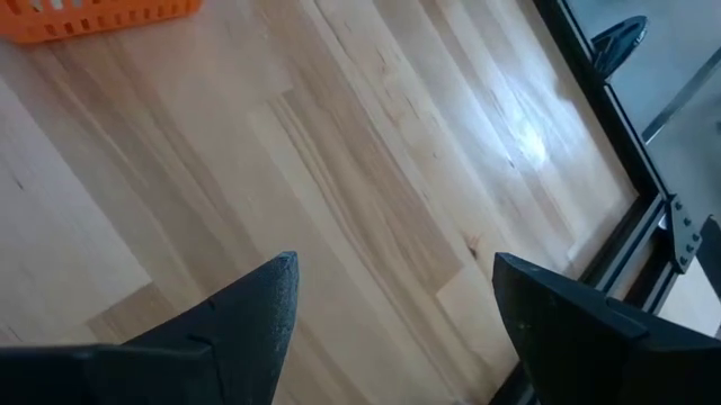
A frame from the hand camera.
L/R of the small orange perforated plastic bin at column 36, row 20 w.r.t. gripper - Left
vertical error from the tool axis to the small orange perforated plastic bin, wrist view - 7.5 centimetres up
